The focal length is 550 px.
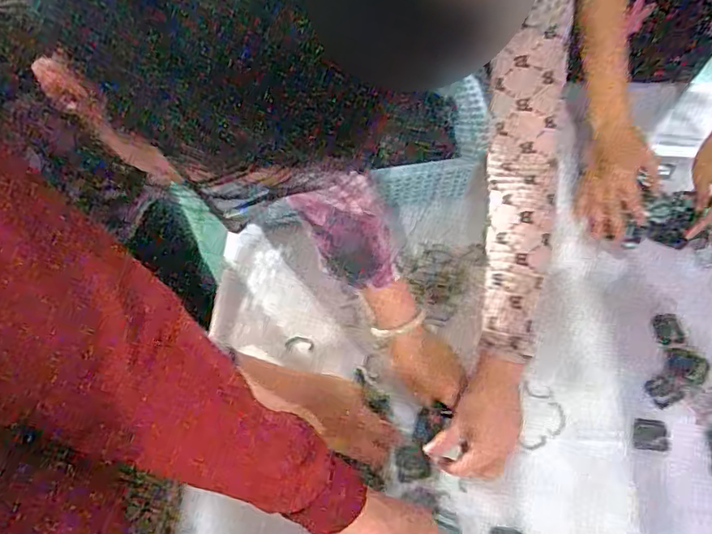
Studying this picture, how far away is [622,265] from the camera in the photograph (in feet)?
2.430

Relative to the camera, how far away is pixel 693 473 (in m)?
0.611

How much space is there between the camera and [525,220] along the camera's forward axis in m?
0.557

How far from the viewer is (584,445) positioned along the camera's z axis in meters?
0.631

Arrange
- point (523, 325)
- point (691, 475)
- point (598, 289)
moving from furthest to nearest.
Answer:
point (598, 289), point (691, 475), point (523, 325)

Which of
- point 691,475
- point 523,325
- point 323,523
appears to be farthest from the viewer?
point 691,475

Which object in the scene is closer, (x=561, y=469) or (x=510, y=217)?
(x=510, y=217)

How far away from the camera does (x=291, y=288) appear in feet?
2.443

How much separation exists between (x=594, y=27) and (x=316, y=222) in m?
0.509

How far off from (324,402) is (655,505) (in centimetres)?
37.6

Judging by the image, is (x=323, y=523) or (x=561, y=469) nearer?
(x=323, y=523)

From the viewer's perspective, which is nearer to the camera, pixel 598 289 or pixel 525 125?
pixel 525 125

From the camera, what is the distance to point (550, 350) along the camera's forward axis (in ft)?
2.241

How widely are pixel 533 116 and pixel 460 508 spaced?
0.422 m

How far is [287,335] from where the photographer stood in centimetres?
70.8

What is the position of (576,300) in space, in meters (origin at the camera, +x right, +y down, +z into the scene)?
(0.287, 0.044, 0.717)

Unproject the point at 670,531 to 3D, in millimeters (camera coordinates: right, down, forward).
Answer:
(334, 280, 584)

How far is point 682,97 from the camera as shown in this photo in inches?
35.00

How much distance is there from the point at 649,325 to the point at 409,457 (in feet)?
1.148

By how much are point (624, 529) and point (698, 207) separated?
1.430 ft

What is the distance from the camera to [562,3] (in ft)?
1.671

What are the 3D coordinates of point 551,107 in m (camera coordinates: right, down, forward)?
(0.190, -0.155, 0.536)

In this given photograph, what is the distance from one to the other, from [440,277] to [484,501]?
27.8cm
